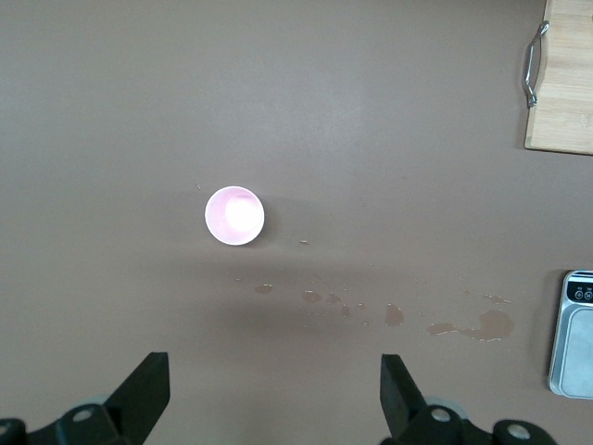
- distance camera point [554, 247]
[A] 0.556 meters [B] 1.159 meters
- [A]
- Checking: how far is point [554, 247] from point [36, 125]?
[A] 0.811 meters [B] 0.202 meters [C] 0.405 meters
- [A]
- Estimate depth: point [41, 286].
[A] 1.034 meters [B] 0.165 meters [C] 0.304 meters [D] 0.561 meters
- [D]
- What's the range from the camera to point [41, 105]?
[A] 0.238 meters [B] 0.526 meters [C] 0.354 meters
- [B]
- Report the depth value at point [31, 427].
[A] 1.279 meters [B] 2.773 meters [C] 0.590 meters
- [C]
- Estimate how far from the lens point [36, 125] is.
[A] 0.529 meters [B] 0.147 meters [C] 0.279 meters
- [A]
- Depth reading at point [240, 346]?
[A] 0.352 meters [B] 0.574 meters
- [B]
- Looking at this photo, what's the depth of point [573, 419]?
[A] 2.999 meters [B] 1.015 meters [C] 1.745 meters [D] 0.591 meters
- [D]
